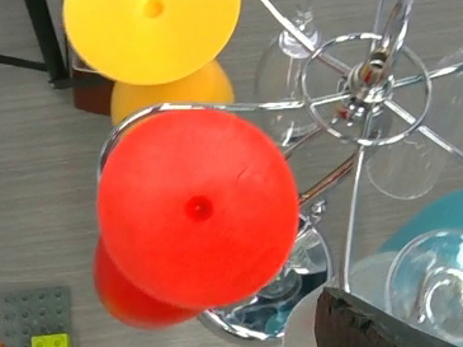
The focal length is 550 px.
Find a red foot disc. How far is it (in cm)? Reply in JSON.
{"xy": [197, 190], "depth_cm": 20.4}
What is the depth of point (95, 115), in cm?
60.0
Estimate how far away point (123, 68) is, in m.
0.227
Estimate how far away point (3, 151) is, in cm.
58.6
